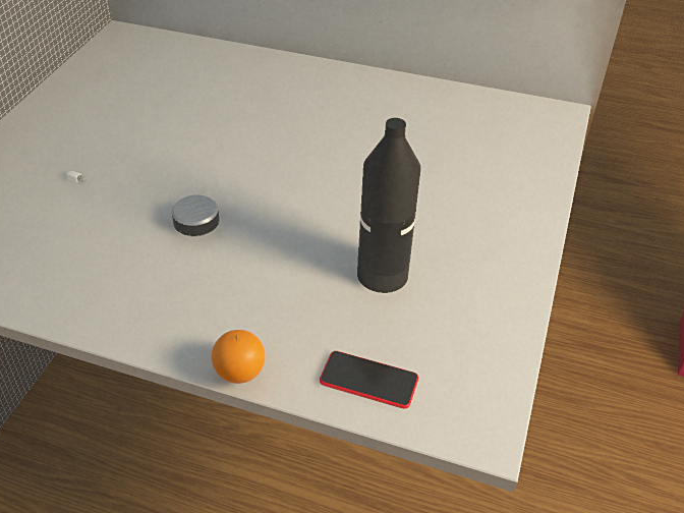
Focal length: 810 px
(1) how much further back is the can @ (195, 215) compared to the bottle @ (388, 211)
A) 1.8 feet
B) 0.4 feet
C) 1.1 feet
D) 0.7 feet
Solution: D
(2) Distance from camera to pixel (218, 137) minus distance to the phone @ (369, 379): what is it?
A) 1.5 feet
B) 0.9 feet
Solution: A
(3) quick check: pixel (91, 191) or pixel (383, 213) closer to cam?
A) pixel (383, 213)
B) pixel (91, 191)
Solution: A
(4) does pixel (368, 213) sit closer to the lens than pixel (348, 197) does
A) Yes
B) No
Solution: A
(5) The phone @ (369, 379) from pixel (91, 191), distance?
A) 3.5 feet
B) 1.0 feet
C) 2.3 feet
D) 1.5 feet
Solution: C
